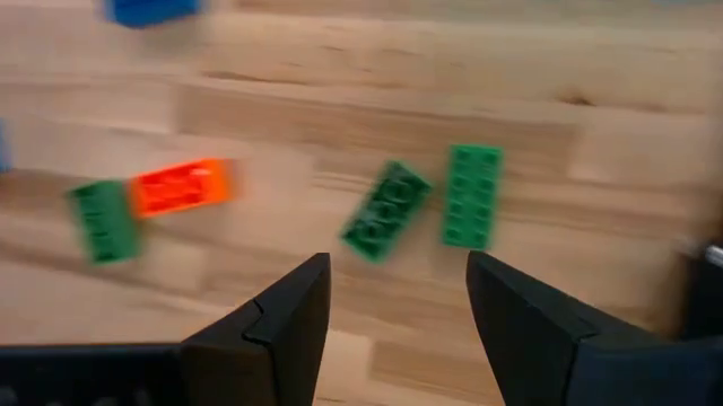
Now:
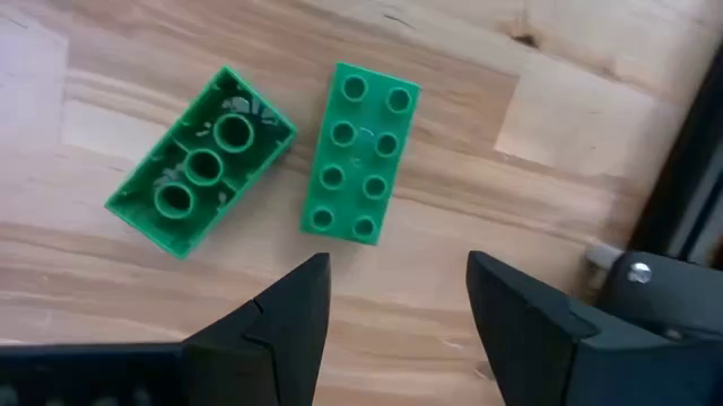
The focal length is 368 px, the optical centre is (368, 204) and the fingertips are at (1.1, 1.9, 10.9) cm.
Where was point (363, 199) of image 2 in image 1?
[476, 220]
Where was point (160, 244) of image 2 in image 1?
[363, 258]
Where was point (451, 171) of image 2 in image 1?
[537, 197]
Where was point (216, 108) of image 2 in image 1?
[388, 181]
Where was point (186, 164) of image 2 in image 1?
[379, 210]
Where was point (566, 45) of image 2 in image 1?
[614, 98]
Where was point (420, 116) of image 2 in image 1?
[511, 164]
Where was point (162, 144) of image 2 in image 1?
[362, 204]
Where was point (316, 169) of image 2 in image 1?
[446, 206]
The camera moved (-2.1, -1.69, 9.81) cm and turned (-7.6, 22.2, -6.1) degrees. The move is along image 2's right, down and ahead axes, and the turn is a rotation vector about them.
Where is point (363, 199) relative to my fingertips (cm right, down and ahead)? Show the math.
Match in image 1: (476, 220)
Lens distortion: small
With the camera's turn undone = (476, 220) rotated by (7.6, -22.2, 6.1) degrees = (331, 174)
Shift in x = 331 - 363 = -32 px
Pixels from centre = 331 - 368 = -37 px
Depth = (focal length · move right - pixels from centre · move ahead) / shift = (368 · (-2.1) - (-37) · 9.81) / (-32) = (-772.8 - (-362.97)) / (-32) = -409.83 / (-32) = 12.8 cm
Right of the camera = (x - centre x) · depth / focal length = (363 - 368) · 12.8 / 368 = -0.2 cm
Down from the camera = (y - centre y) · depth / focal length = (199 - 204) · 12.8 / 368 = -0.2 cm
From the fingertips = (right, down, depth) - fingertips = (-0.2, -0.2, 12.8) - (1.1, 1.9, 10.9) = (-1.3, -2.1, 1.9) cm
Between the fingers? no
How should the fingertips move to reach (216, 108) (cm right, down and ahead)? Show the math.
Match in image 1: (388, 181)
Lens distortion: small, but the shift is too small to rely on once the turn is undone
Estimated depth ≈ 12.9 cm
Right of the camera = (x - centre x) · depth / focal length = (216 - 368) · 12.9 / 368 = -5.3 cm
Down from the camera = (y - centre y) · depth / focal length = (108 - 204) · 12.9 / 368 = -3.4 cm
From the fingertips = (right, down, depth) - fingertips = (-5.3, -3.4, 12.9) - (1.1, 1.9, 10.9) = (-6.4, -5.3, 2.0) cm
Between the fingers? no
